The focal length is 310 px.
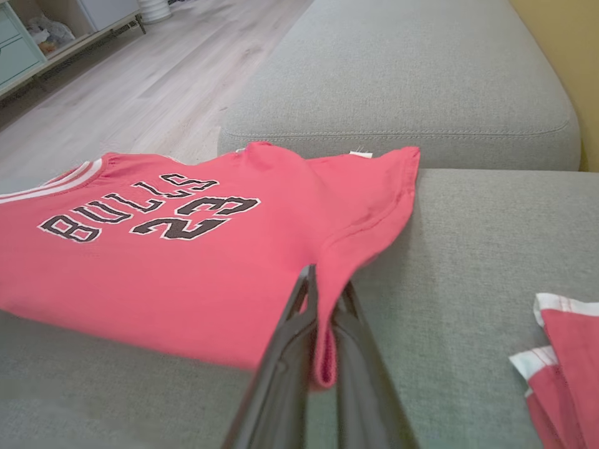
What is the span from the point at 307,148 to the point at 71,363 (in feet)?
1.223

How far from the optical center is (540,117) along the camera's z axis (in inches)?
15.37

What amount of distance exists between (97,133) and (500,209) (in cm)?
165.0

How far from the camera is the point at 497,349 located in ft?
0.548

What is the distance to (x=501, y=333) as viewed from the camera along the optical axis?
6.81 inches

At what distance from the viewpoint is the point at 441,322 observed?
0.608 ft

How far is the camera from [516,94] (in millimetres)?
416

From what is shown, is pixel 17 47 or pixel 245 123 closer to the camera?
pixel 245 123

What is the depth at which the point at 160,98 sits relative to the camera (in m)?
1.588

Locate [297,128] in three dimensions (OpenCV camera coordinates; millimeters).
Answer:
(-2, -143, 475)

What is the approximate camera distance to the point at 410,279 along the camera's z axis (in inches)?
8.31

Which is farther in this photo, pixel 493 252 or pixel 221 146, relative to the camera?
pixel 221 146

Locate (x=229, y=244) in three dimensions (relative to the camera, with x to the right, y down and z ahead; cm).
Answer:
(-4.6, 1.4, 20.6)

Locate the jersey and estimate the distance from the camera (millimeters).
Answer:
(170, 249), 214 millimeters

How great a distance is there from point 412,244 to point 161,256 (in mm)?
182

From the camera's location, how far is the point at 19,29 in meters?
1.771

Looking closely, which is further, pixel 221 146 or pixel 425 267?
pixel 221 146

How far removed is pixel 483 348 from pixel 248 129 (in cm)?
44.2
